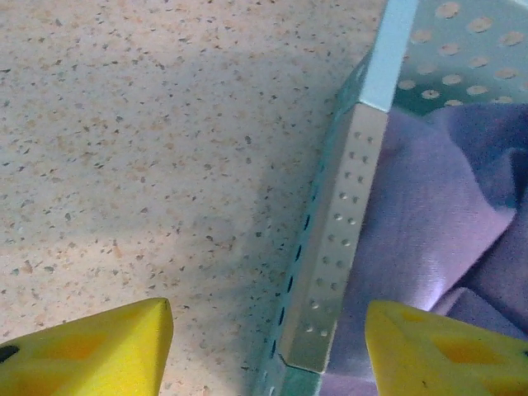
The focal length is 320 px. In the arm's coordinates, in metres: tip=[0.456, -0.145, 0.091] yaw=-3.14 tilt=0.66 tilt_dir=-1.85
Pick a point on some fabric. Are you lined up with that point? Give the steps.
Fabric: at (446, 222)
Spot straight below the gripper: (238, 285)
Error right in the picture ≈ 0.052 m
Error up in the picture ≈ 0.027 m
Picture right, in the arm's axes = (cos(yaw), sin(yaw)) = (cos(-3.14), sin(-3.14)) = (-1.000, -0.002)
Picture up, in the arm's axes = (-sin(yaw), cos(yaw)) = (0.002, -1.000)
Move = error right × picture right + error up × picture up = 0.052 × (-1.000, -0.002) + 0.027 × (0.002, -1.000) = (-0.052, -0.027) m
Goal = tip + move = (0.456, -0.145) + (-0.052, -0.027) = (0.404, -0.172) m
Length of the move = √((-0.052)² + (-0.027)²) = 0.059 m
Lined up (within 0.02 m)? 0.059 ≥ 0.02, so no
